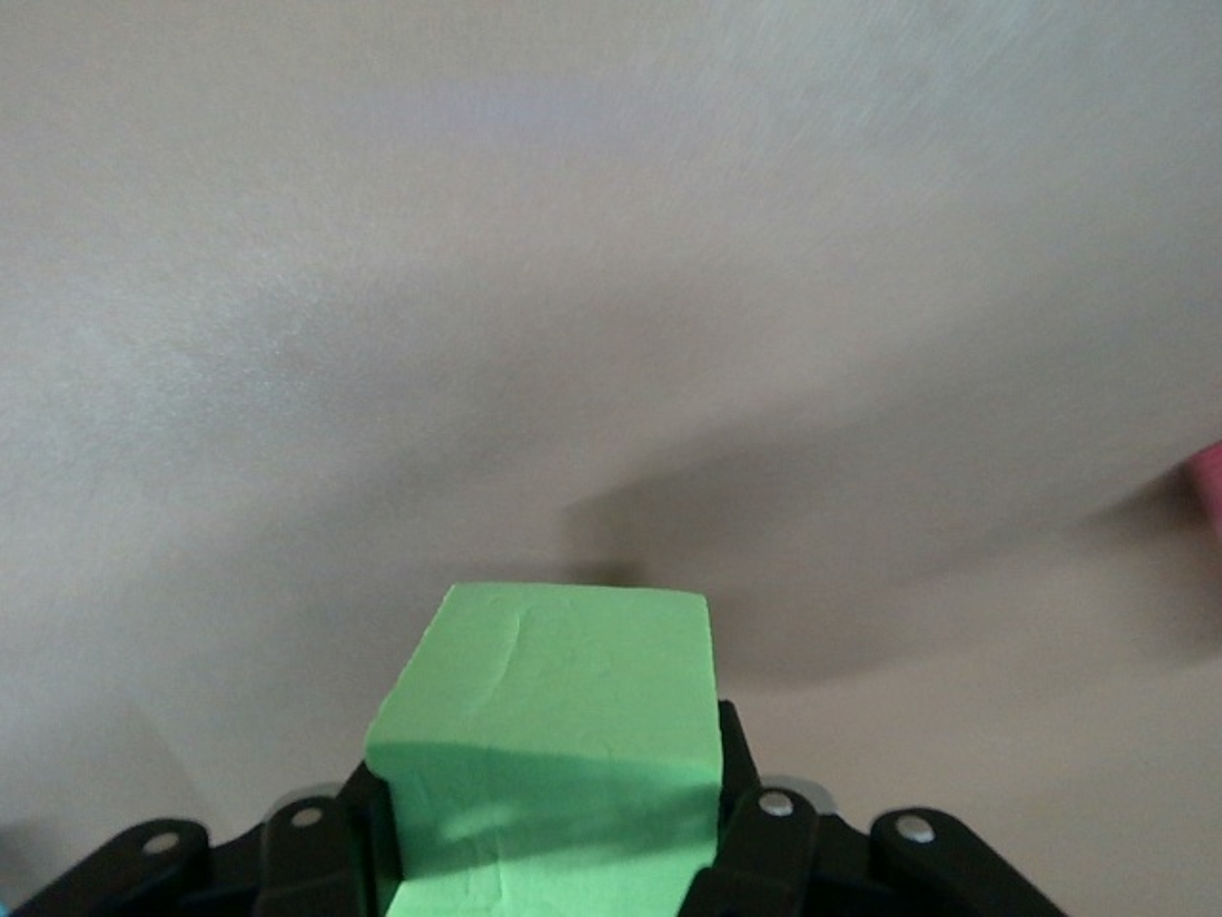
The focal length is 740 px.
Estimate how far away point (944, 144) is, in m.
0.17
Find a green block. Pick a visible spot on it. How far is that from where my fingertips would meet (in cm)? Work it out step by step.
Where the fingertips would meet: at (567, 730), depth ≈ 16.4 cm
Green block: at (545, 740), depth ≈ 11.7 cm
Ahead = object depth - fingertip depth = 11.7 - 16.4 = -4.7 cm
Right of the fingertips ≈ 0.0 cm
Down from the fingertips ≈ -1.6 cm
Straight-line distance = √(ahead² + right² + down²) = √((-4.7)² + 0.0² + (-1.6)²) = 5.0 cm
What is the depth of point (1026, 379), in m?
0.19
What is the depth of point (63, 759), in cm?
25.2
